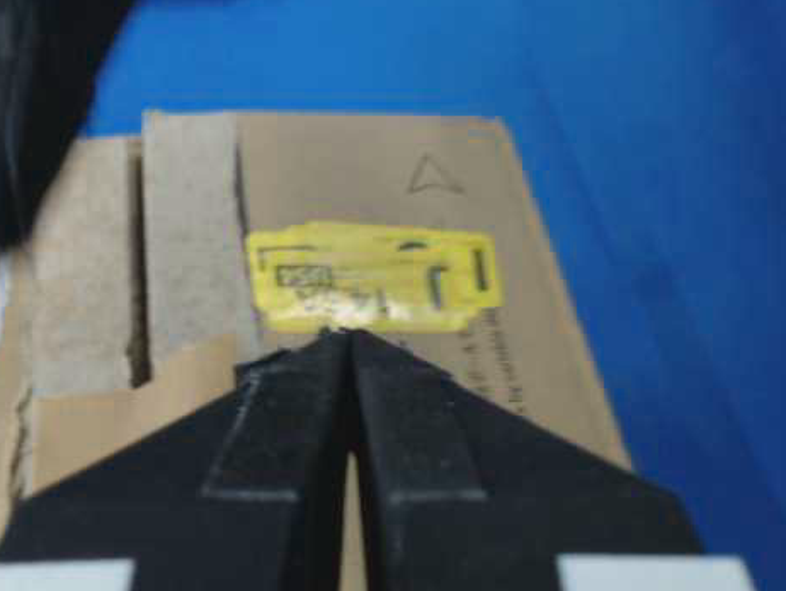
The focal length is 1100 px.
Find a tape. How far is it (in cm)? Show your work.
Position in the image: (318, 273)
Opposite edges: (251, 278), (499, 275)
Apparent size = √((499 − 251)² + (278 − 275)²) = 248 px
True size ≈ 6.2 cm
Distance from the camera = focal length × true size / apparent size = 1100 × 6.2 / 248 = 27.5 cm
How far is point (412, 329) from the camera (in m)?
0.26
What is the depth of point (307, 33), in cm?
51.7
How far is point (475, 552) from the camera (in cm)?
8.8
